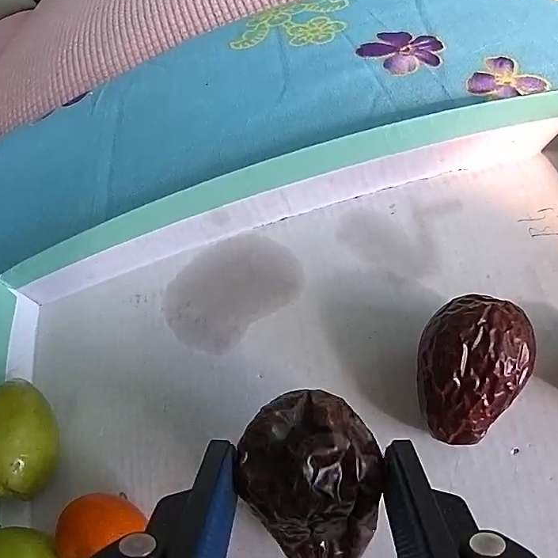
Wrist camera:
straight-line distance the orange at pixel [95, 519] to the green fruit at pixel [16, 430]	2.0 inches
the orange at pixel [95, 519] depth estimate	5.4 inches
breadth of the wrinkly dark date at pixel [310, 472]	1.3 inches
